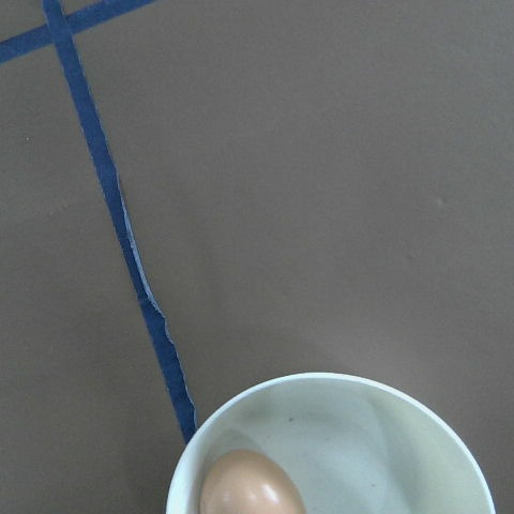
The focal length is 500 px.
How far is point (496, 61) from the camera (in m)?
0.22
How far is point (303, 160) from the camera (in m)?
0.23
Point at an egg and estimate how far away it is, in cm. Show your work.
Pixel: (243, 482)
Edges: (203, 481), (291, 481)
Span in pixels = 291 - 203 = 88 px
Real span: about 3.8 cm
Depth = focal length * real span / span in pixels = 500 * 3.8 / 88 = 21.6 cm
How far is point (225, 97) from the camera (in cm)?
23.2
